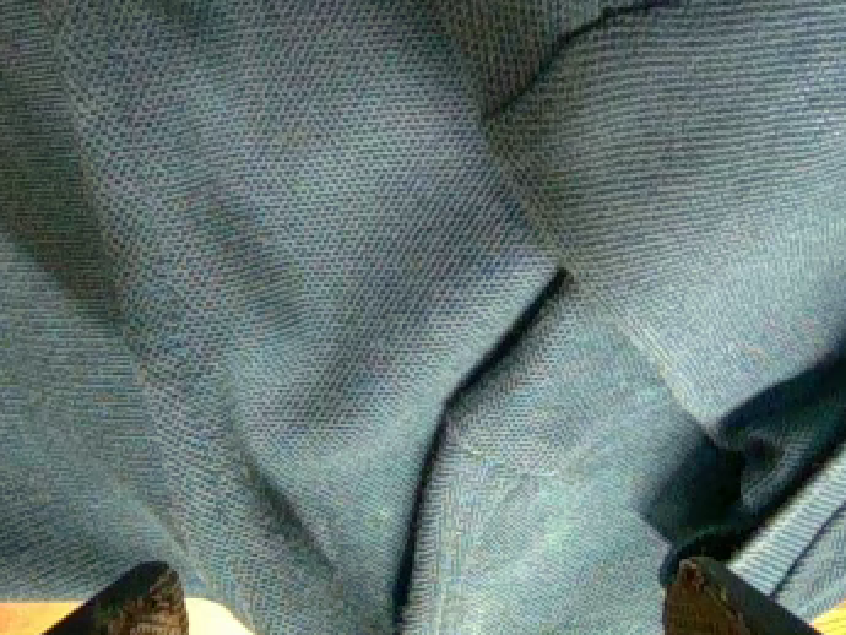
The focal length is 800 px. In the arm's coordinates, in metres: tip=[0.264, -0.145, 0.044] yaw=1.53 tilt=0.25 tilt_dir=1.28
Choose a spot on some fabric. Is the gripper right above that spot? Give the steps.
Fabric: at (408, 246)
Spot straight below the gripper: (356, 386)
Offset right in the picture ≈ 0.010 m
Offset up in the picture ≈ 0.023 m
Picture right, in the arm's axes = (cos(yaw), sin(yaw)) = (cos(1.53), sin(1.53)) = (0.041, 0.999)
Picture up, in the arm's axes = (-sin(yaw), cos(yaw)) = (-0.999, 0.041)
Move = offset right × picture right + offset up × picture up = 0.010 × (0.041, 0.999) + 0.023 × (-0.999, 0.041) = (-0.023, 0.011) m
New position = tip + move = (0.264, -0.145) + (-0.023, 0.011) = (0.241, -0.134) m
Length of the move = √((-0.023)² + 0.011²) = 0.025 m
Lined up (within 0.02 m)? 0.025 ≥ 0.02, so no
